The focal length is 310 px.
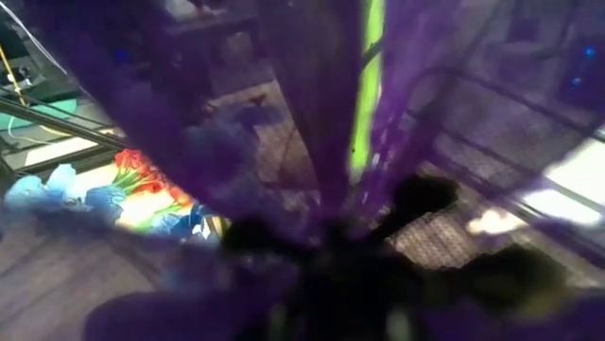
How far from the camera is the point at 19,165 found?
0.663 m

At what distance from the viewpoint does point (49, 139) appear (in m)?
0.782

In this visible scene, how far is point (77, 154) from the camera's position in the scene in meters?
0.685

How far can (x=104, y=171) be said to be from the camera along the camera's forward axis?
2.130 feet

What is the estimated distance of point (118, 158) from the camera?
2.171 feet

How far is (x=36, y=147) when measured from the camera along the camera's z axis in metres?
0.744

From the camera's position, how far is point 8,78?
8.678 ft
